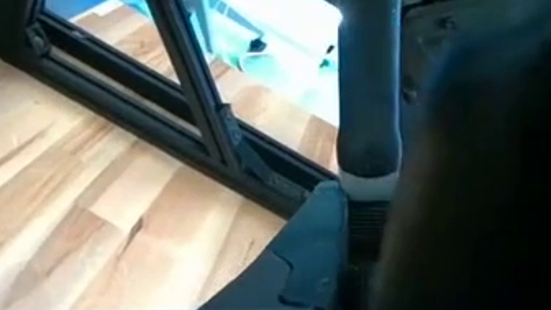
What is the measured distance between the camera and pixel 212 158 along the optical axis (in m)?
0.47

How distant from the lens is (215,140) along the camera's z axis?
458 mm

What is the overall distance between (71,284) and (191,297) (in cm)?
7.8

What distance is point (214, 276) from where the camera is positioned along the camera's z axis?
1.322ft

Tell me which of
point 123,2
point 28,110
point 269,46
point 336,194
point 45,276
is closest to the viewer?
point 336,194

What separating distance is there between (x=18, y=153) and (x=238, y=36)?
197.2cm

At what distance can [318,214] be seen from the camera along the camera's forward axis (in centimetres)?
8.8

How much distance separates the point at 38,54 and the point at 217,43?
177.2cm

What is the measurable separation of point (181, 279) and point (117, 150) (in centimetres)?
12.8

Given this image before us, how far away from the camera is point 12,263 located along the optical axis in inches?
13.65

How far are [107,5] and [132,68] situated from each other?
137mm

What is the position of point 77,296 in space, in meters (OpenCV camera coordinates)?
(-0.123, 0.088, 0.350)

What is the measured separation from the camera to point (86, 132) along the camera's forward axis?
0.45m

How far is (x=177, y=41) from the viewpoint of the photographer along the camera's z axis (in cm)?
41.7

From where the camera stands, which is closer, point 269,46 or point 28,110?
point 28,110

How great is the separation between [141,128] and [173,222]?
0.10m

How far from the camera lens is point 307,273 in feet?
0.22

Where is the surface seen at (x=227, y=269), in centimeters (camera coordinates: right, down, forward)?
(-3.5, 8.6, 41.1)

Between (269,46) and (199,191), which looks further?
(269,46)

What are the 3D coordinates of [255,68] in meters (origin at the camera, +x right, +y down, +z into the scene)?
(-0.080, -0.363, 2.191)

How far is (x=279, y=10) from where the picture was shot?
241.2 cm

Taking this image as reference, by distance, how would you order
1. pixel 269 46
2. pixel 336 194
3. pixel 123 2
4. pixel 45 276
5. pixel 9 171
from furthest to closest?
1. pixel 269 46
2. pixel 123 2
3. pixel 9 171
4. pixel 45 276
5. pixel 336 194
